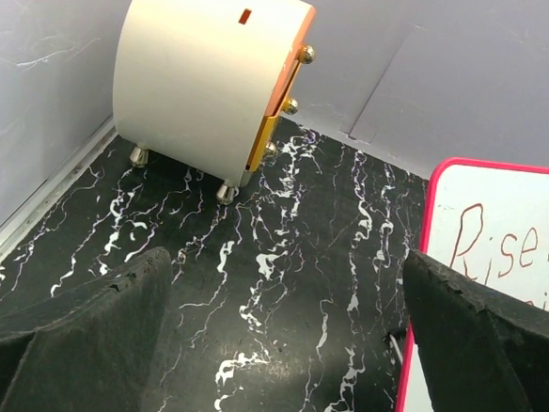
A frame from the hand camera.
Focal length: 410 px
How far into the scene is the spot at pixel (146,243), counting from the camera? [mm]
482 mm

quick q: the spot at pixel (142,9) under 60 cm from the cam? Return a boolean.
true

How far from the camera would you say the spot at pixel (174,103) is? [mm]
438 mm

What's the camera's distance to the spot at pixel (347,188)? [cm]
68.4 cm

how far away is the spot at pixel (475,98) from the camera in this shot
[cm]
70.6 cm

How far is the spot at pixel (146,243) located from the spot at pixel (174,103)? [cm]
16.5 cm

